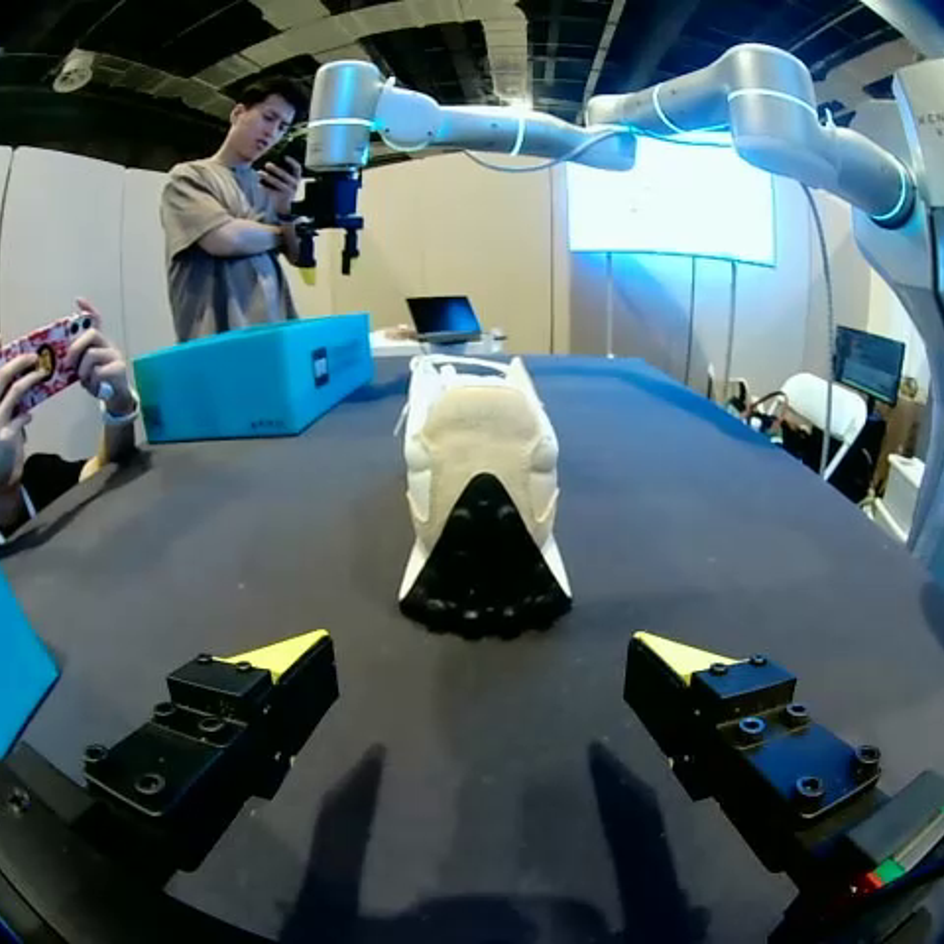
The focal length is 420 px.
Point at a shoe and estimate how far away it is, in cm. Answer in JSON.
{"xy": [484, 575], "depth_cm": 18.9}
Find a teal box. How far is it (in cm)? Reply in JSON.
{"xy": [266, 378], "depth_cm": 46.4}
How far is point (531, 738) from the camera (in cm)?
14.7
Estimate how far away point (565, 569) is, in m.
0.253
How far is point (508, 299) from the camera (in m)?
2.300
